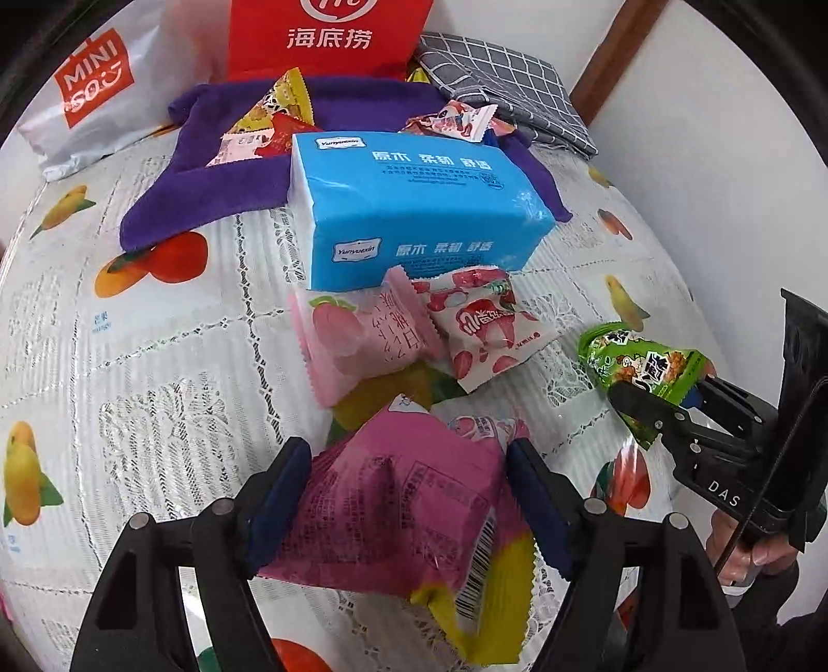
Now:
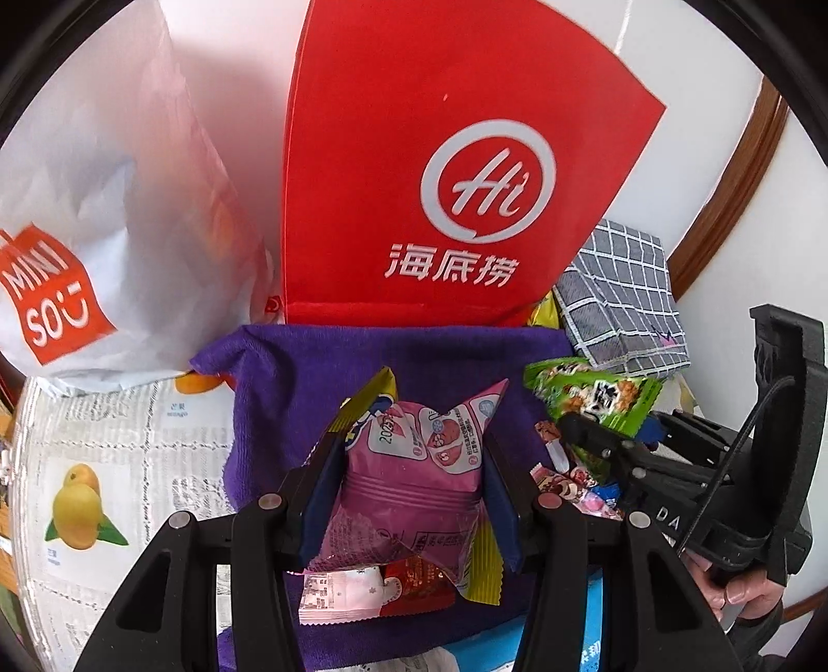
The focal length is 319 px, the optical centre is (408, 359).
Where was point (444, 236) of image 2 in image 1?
[318, 20]
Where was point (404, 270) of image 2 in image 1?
[298, 43]
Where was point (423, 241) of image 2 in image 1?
[306, 25]
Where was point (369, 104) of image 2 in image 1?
out of view
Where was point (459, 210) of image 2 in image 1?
[323, 6]
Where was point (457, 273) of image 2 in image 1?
[331, 41]
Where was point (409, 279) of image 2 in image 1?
[302, 48]
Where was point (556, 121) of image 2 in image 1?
out of view
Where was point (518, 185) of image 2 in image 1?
out of view
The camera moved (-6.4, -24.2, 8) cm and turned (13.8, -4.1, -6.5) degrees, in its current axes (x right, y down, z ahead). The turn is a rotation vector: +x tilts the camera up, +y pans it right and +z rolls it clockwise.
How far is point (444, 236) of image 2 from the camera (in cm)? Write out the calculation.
In image 1: (318, 20)
Lens distortion: too large to triangulate
Estimated depth ≈ 18.4 cm
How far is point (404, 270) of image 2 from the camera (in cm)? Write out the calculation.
In image 1: (298, 43)
Lens distortion: too large to triangulate
Estimated depth ≈ 20.3 cm
